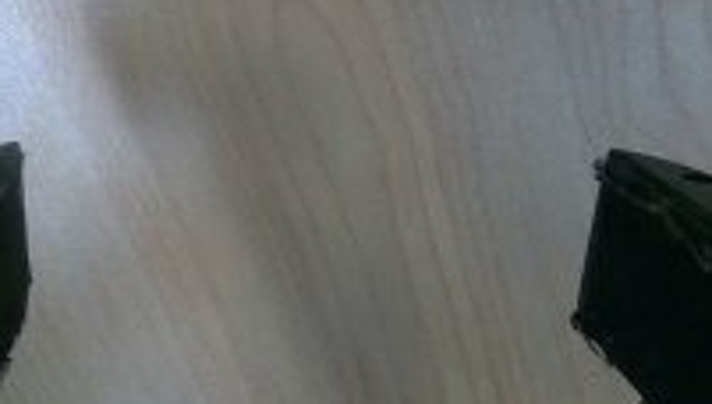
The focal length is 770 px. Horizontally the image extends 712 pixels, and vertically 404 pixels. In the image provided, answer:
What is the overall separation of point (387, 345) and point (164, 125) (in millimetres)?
67

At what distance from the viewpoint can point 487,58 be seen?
0.499 ft

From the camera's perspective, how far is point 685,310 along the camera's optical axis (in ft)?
0.295

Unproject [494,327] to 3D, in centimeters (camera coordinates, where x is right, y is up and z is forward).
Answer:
(2.8, -2.6, 17.2)

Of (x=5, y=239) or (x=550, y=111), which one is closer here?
(x=5, y=239)

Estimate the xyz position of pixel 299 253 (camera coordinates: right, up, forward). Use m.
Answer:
(-0.012, -0.010, 0.159)

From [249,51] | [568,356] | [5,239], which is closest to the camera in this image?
[5,239]

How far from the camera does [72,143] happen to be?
0.469ft

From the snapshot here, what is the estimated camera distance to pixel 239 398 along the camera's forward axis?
167 mm

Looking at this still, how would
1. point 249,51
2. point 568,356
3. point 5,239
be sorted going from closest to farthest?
point 5,239, point 249,51, point 568,356

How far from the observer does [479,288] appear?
168mm

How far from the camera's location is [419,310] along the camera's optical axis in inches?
6.59

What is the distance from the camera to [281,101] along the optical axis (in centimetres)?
14.8

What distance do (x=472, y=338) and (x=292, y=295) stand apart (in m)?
0.040

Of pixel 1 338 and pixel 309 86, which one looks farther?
pixel 309 86

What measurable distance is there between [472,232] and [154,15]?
7.7 cm

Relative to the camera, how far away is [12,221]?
9.0 cm

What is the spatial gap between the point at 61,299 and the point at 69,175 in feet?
0.088

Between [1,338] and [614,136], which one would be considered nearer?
[1,338]

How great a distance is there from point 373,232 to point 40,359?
75mm

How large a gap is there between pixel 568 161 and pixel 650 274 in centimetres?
6.9

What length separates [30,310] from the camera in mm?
152

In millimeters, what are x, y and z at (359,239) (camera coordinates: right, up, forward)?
(0, -7, 160)
